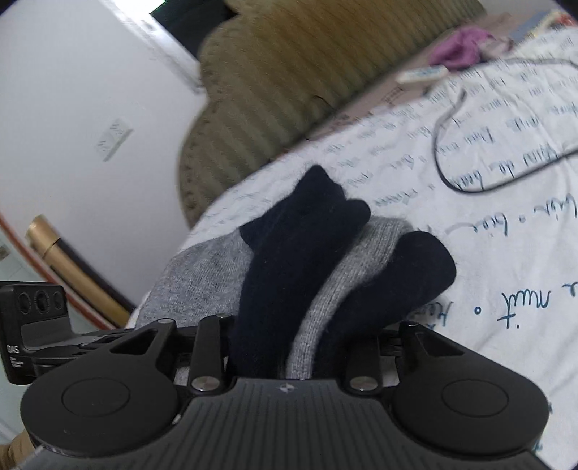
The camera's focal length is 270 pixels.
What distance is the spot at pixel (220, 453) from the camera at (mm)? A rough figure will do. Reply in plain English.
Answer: Roughly 36 mm from the viewpoint.
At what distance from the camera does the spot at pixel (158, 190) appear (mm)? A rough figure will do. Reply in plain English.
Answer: 970 mm.
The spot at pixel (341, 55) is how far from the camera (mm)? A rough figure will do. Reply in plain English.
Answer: The depth is 877 mm.
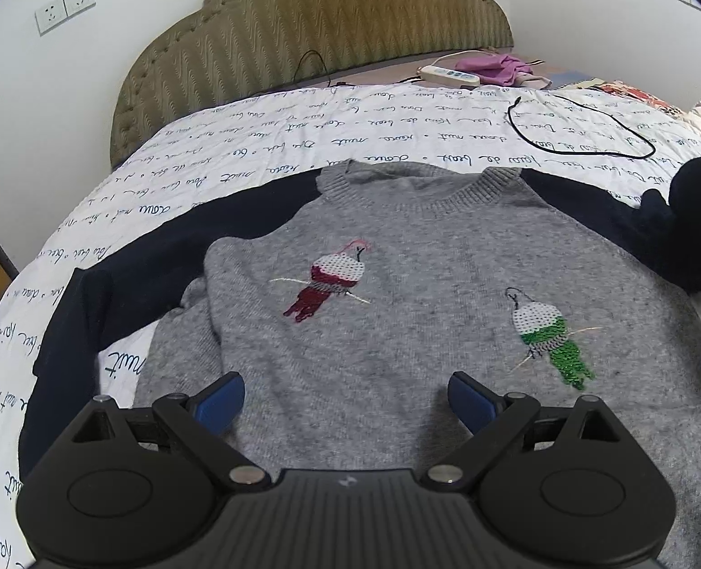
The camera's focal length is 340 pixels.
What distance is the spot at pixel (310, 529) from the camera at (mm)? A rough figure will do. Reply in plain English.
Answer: Roughly 44 mm from the viewpoint.
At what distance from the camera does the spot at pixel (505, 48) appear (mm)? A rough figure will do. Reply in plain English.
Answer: 1519 mm.
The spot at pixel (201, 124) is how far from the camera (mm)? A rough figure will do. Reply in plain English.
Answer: The depth is 585 mm.
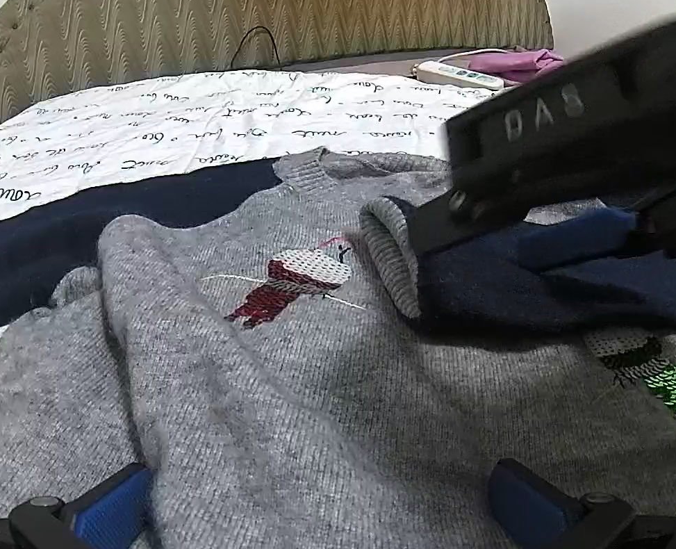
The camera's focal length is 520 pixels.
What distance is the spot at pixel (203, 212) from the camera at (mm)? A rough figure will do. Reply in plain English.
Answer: Roughly 293 mm from the viewpoint.
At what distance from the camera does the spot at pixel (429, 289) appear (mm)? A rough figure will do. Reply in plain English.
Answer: 195 mm.
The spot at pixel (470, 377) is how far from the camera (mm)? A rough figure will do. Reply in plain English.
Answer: The depth is 171 mm.
